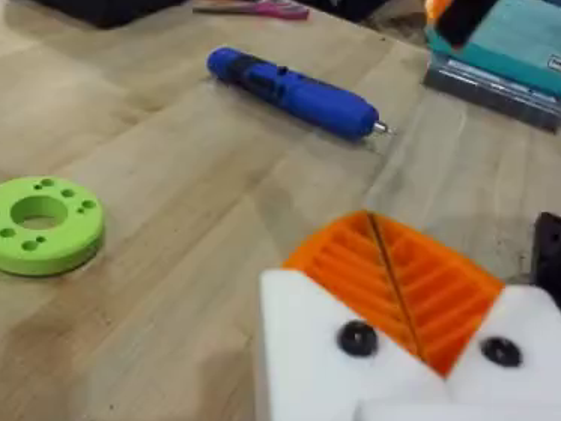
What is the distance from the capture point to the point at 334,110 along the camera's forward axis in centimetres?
58.2

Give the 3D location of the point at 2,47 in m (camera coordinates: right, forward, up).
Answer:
(-0.309, 0.585, 0.181)

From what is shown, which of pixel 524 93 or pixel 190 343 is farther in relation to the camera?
pixel 524 93

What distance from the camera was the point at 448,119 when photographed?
2.369 feet

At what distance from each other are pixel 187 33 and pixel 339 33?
10.61 inches

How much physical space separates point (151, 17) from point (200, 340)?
1.838 feet

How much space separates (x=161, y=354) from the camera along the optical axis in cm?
33.0

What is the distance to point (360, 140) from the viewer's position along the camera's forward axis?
0.62 meters

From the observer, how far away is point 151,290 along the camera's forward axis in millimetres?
368

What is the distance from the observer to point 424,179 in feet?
1.91

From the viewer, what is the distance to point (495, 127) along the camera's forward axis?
73.5 centimetres

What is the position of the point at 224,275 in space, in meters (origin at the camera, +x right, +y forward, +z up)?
(-0.041, 0.397, -0.048)

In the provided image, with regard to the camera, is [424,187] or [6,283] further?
[424,187]

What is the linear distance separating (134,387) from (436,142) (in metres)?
0.48

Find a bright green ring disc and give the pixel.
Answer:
[38,220]

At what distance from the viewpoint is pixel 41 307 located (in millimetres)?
333

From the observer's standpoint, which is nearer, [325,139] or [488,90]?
[325,139]

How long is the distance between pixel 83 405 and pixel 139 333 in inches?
2.27

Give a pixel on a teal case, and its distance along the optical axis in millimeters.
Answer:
[542, 45], 770 millimeters

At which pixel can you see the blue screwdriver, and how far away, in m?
(295, 89), 0.597 m
